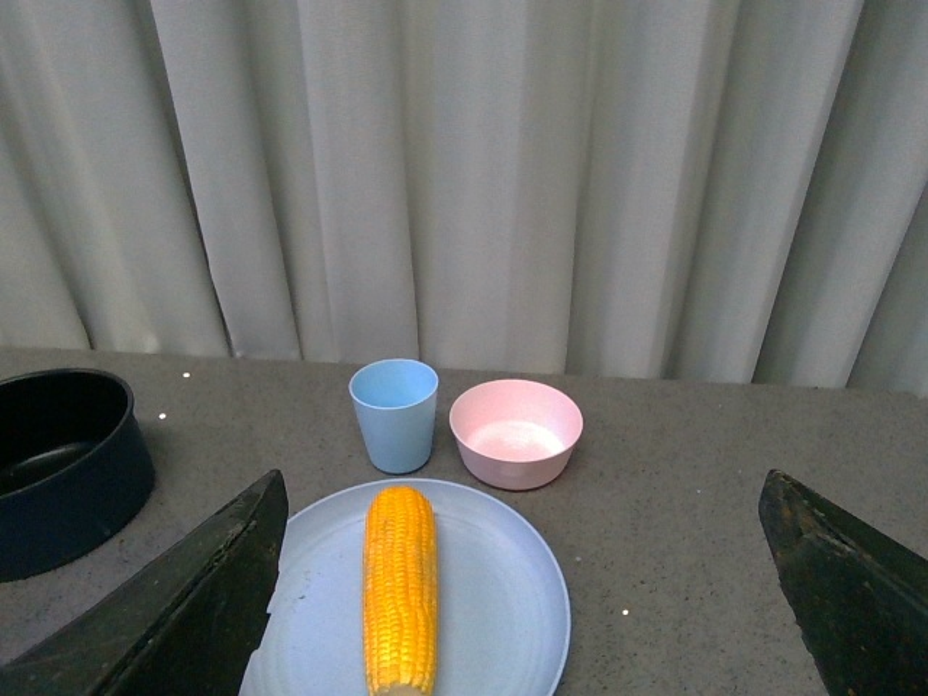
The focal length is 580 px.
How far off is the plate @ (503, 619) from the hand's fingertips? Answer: 33.0 centimetres
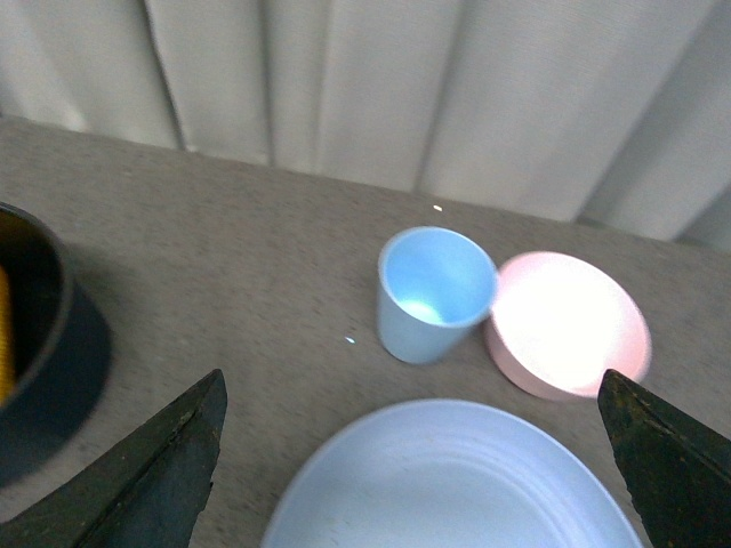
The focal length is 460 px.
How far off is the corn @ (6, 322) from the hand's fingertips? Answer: 31.2 centimetres
